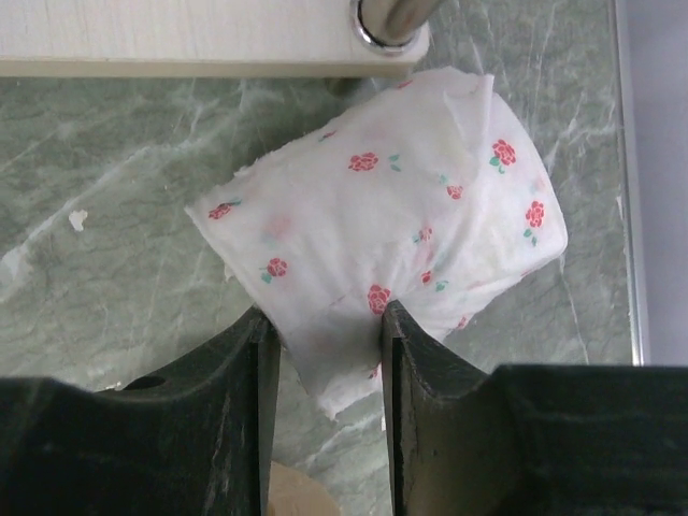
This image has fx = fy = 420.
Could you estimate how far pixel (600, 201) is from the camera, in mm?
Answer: 294mm or so.
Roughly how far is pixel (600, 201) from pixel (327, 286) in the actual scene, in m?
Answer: It's about 0.252m.
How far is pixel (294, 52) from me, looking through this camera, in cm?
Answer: About 16.3cm.
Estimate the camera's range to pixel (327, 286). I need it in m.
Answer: Looks like 0.126m.
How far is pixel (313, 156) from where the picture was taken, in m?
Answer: It's roughly 0.142m from the lens.
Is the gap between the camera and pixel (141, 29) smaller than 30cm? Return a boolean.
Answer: True
